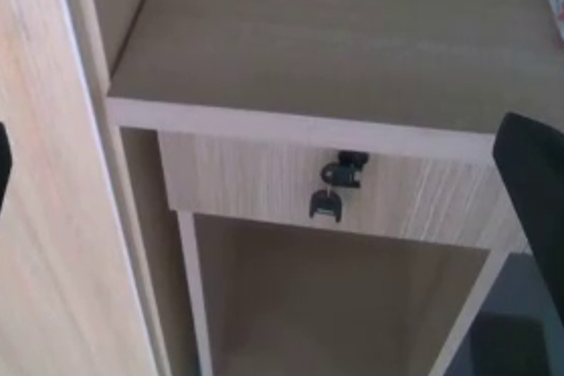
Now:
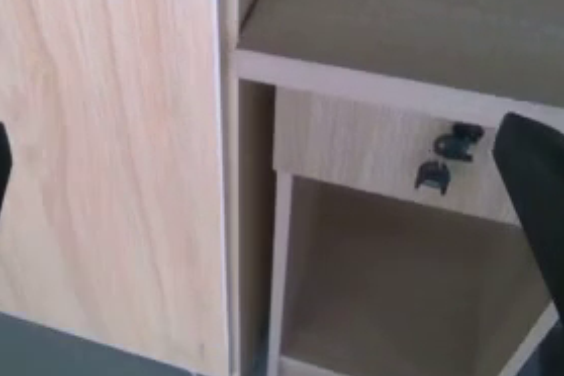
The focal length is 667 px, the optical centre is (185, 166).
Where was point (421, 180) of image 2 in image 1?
[314, 209]
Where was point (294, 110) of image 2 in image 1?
[179, 151]
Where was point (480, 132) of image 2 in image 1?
[364, 158]
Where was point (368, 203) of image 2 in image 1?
hidden
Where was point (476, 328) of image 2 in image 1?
[405, 328]
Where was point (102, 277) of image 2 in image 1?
[18, 330]
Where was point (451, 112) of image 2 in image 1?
[333, 141]
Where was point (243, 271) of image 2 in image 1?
[161, 309]
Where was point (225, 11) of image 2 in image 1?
[90, 59]
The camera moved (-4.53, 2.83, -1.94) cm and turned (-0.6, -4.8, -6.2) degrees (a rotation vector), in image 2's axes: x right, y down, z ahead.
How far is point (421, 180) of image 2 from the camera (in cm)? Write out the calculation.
Same point in image 1: (314, 209)
Lens distortion: small
Without the rotation = (314, 209) rotated by (0.6, 4.8, 6.2) degrees = (368, 220)
Shift in x = 368 - 421 = -53 px
Pixels from centre = 368 - 185 = 183 px
Depth = (focal length * move right - pixels from centre * move ahead) / shift = (667 * (-4.53) - 183 * (-1.94)) / (-53) = (-3021.51 - (-355.02)) / (-53) = -2666.49 / (-53) = 50.3 cm
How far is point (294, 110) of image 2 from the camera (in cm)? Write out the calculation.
Same point in image 1: (179, 151)
Lens distortion: small
Without the rotation = (179, 151) rotated by (0.6, 4.8, 6.2) degrees = (237, 146)
Shift in x = 237 - 294 = -57 px
Pixels from centre = 237 - 185 = 52 px
Depth = (focal length * move right - pixels from centre * move ahead) / shift = (667 * (-4.53) - 52 * (-1.94)) / (-57) = (-3021.51 - (-100.88)) / (-57) = -2920.63 / (-57) = 51.2 cm
